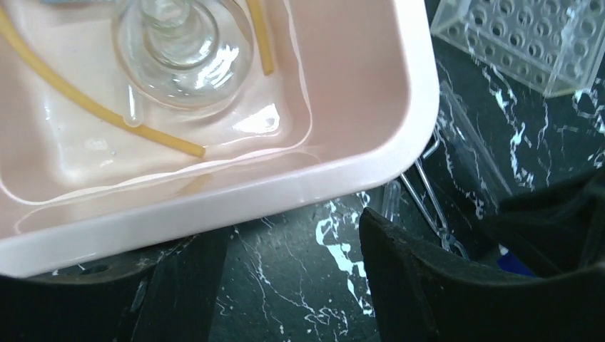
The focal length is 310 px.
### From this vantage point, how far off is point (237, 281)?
9.3in

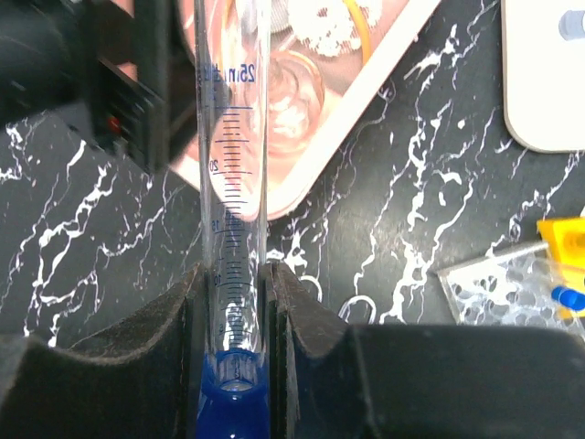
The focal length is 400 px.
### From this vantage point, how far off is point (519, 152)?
13.7in

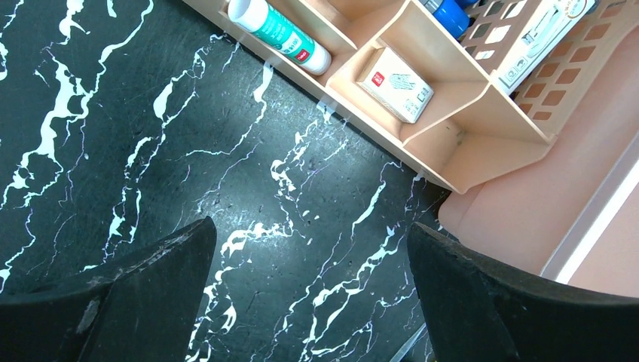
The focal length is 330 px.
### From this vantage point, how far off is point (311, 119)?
10.7in

